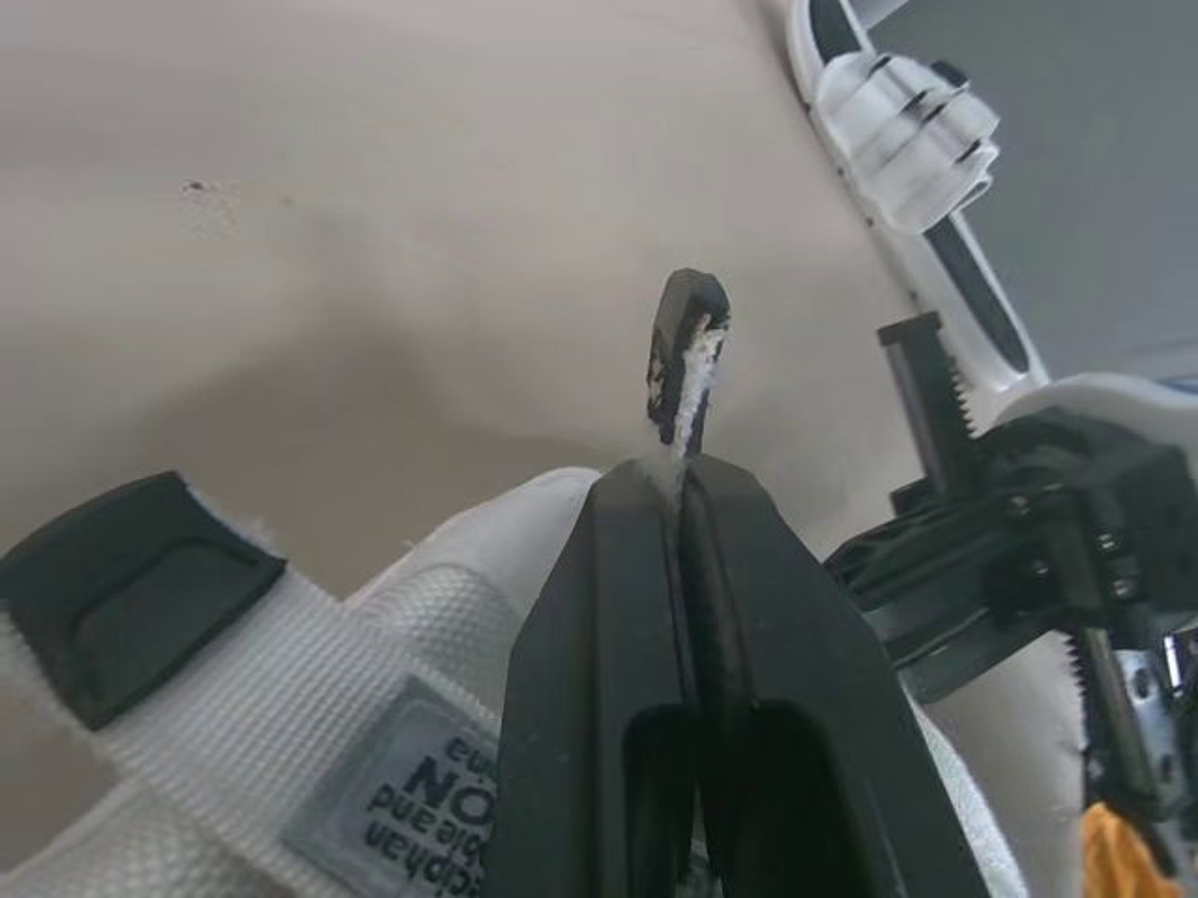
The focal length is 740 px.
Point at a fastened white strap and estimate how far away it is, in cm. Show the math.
Position in the image: (908, 131)
Edges: (861, 53), (960, 207)
Apparent span = sqrt((960 - 861)^2 + (207 - 53)^2) = 183 px
Actual span ≈ 9.7 cm
Depth = focal length * actual span / apparent span = 740 * 9.7 / 183 = 39.2 cm
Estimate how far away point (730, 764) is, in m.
0.060
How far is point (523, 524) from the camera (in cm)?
10.3
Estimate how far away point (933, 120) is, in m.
0.383
